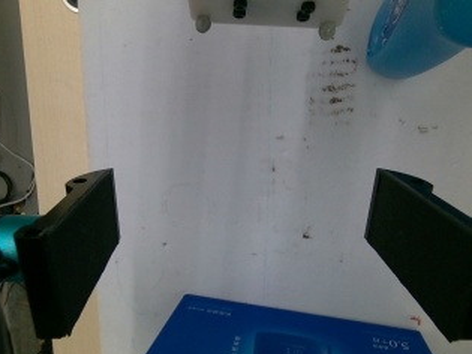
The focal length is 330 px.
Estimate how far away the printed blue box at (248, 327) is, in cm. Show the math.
Real span ≈ 23.2 cm
Opposite edges: (164, 327), (394, 327)
Span in the image = 394 - 164 = 230 px
Distance = focal length · real span / span in the image = 330 · 23.2 / 230 = 33.3 cm
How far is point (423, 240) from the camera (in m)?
0.081
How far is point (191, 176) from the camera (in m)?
0.349
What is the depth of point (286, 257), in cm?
34.1
